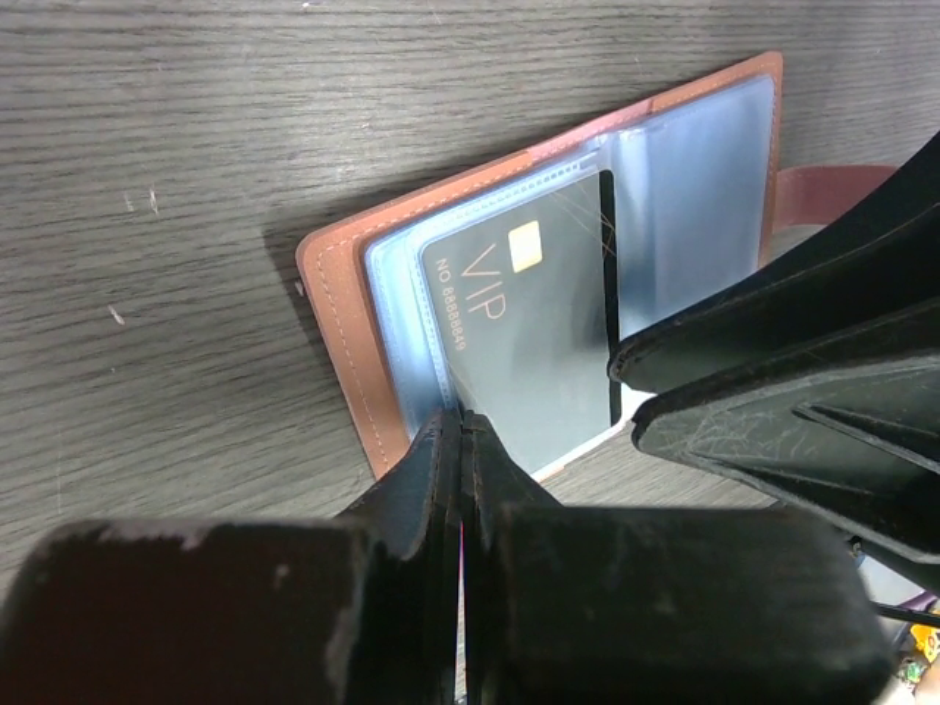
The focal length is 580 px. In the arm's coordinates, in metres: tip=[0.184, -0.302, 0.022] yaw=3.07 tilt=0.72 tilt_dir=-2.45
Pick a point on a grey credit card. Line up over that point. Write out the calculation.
Grey credit card: at (520, 282)
Going straight down, the gripper lands at: (438, 410)
Error right in the image ≈ 0.020 m
Error up in the image ≈ 0.035 m
Image right, in the arm's axes = (cos(yaw), sin(yaw)) = (cos(3.07), sin(3.07)) = (-0.997, 0.072)
Image up, in the arm's axes = (-sin(yaw), cos(yaw)) = (-0.072, -0.997)
Move = error right * image right + error up * image up = 0.020 * (-0.997, 0.072) + 0.035 * (-0.072, -0.997) = (-0.022, -0.033) m
Target = tip + move = (0.184, -0.302) + (-0.022, -0.033) = (0.162, -0.335) m
Distance to move = sqrt((-0.022)^2 + (-0.033)^2) = 0.040 m
Lined up before the move (within 0.02 m)? 0.040 >= 0.02, so no
